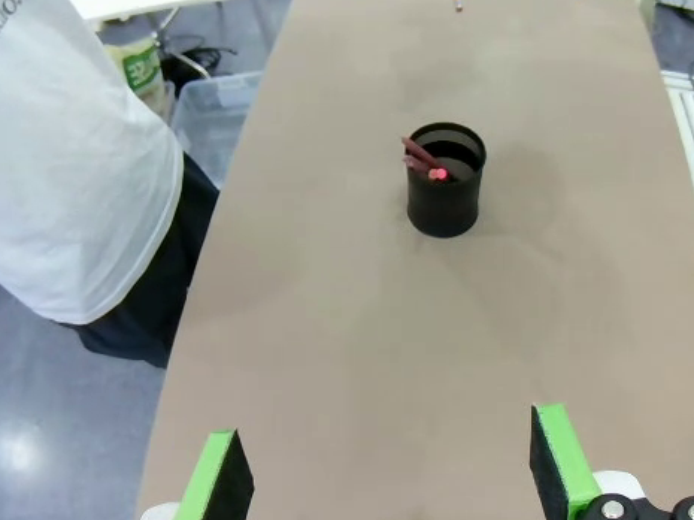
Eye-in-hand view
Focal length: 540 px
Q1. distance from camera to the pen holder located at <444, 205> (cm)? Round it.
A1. 54 cm

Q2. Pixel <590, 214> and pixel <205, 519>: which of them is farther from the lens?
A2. Pixel <590, 214>

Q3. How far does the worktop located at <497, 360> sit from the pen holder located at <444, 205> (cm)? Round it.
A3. 17 cm

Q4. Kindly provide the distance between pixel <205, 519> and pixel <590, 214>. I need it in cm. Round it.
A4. 58 cm

